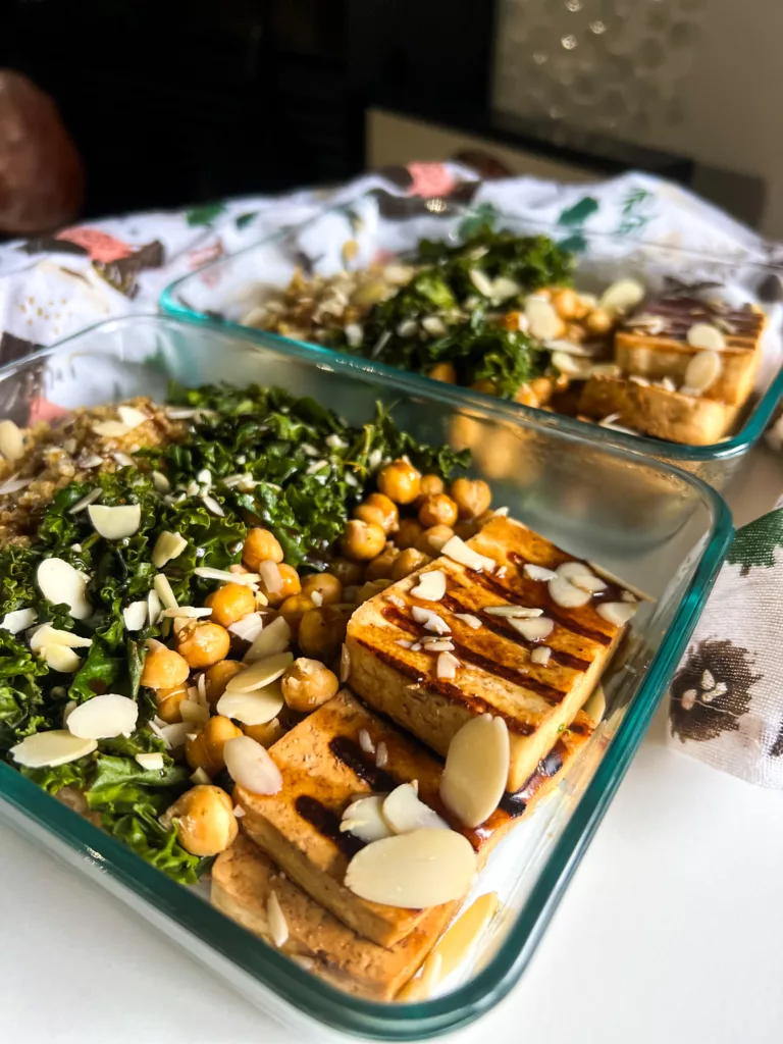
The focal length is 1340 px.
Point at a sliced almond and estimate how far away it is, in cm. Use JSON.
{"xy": [412, 870], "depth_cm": 19.2}
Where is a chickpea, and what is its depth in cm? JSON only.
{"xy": [205, 821], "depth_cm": 20.3}
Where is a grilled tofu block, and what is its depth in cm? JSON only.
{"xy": [356, 774], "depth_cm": 20.8}
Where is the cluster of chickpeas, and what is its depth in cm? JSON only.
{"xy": [307, 622], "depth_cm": 23.8}
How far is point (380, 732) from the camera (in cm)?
21.7
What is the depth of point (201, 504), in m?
0.26
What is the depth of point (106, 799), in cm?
20.8
